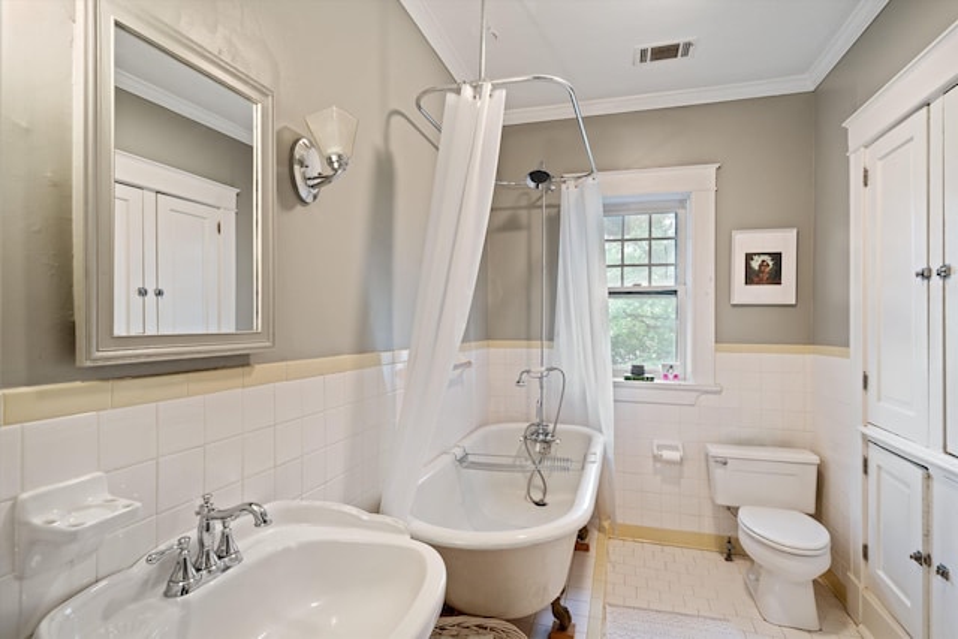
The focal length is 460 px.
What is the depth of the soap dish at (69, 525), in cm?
76.6
